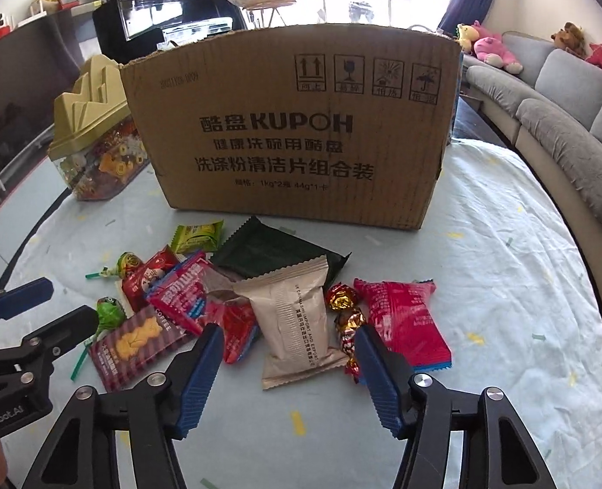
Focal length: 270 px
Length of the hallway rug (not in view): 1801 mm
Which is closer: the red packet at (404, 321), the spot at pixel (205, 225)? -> The red packet at (404, 321).
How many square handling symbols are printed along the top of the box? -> Four symbols
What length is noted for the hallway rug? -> The hallway rug is noted as 1801 mm long.
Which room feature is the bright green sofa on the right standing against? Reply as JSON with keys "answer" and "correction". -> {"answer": null, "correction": "The sofa on the right is grey, not bright green."}
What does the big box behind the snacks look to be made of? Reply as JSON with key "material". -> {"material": "cardboard"}
